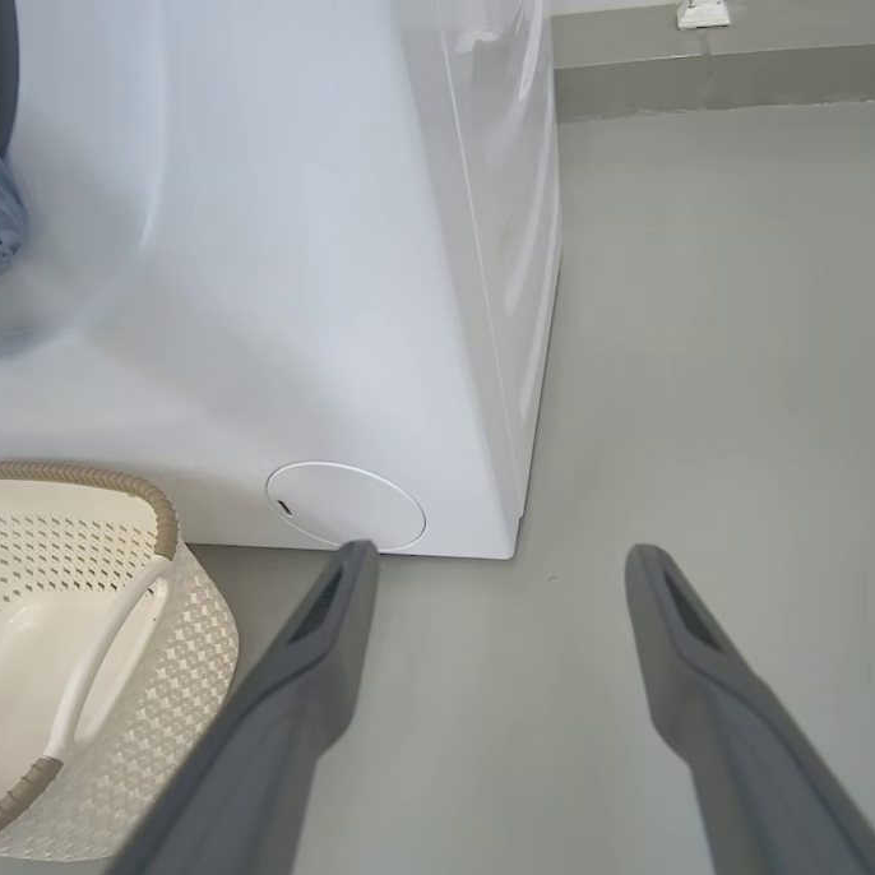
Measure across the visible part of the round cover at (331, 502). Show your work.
True size ≈ 10.5 cm
Opposite edges: (265, 482), (423, 530)
Apparent size = √((423 − 265)² + (530 − 482)²) = 165 px
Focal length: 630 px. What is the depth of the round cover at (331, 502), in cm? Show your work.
Distance from the camera = focal length × true size ÷ apparent size = 630 × 10.5 ÷ 165 = 40.1 cm
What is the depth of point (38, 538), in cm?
45.4
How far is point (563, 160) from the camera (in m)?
0.833
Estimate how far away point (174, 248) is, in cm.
26.6
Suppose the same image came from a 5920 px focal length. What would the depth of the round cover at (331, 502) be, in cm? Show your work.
Distance from the camera = focal length × true size ÷ apparent size = 5920 × 10.5 ÷ 165 = 376.7 cm
